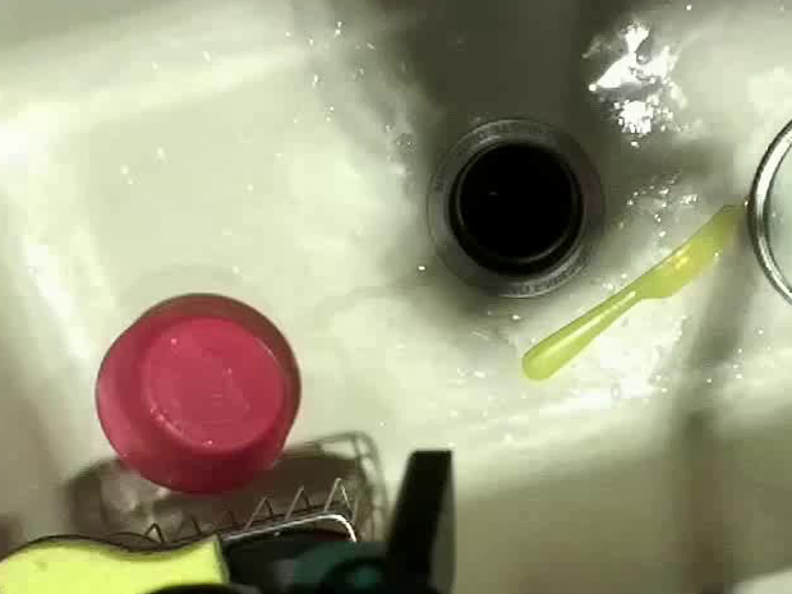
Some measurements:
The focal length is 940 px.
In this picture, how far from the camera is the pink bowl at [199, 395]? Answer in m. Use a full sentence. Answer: The camera sees the pink bowl at [199, 395] at a depth of 0.619 metres.
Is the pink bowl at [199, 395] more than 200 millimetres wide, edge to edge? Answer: No
